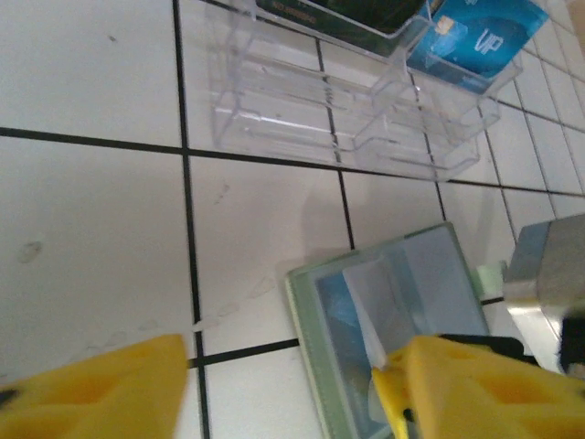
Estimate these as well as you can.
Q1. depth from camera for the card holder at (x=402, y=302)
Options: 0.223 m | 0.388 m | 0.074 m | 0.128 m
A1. 0.223 m

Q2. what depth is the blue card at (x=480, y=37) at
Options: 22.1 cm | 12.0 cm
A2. 22.1 cm

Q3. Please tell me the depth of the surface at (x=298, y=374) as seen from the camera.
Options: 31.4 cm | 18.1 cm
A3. 18.1 cm

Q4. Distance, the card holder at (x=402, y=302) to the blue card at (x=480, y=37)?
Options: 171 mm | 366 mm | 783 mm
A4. 171 mm

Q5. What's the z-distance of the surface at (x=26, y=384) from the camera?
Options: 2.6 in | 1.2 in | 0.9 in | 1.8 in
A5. 2.6 in

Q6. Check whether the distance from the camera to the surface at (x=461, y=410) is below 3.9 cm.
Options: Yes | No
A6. No

